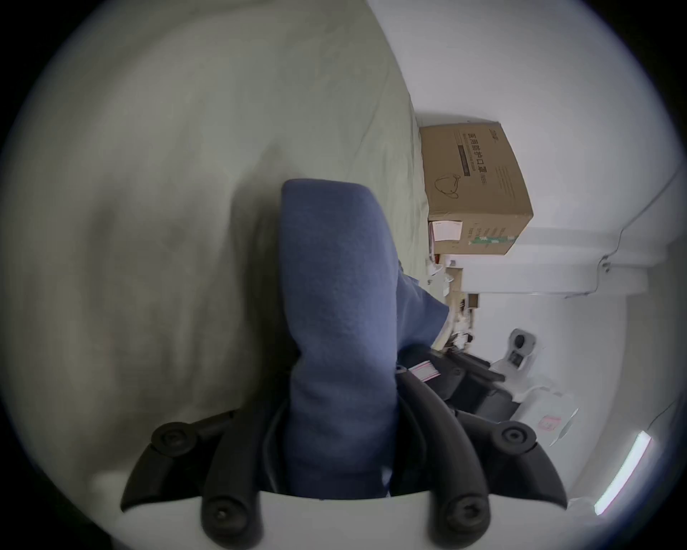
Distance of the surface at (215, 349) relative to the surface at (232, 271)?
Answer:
Approx. 3.1 centimetres.
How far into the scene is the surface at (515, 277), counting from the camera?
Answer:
Approx. 208.5 centimetres.
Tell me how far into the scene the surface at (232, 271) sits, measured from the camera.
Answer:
Approx. 7.2 centimetres.
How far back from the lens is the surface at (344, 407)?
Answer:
Approx. 6.1 centimetres.
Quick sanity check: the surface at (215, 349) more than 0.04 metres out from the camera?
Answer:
Yes.
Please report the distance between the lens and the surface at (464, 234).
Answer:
Approx. 90.4 centimetres.
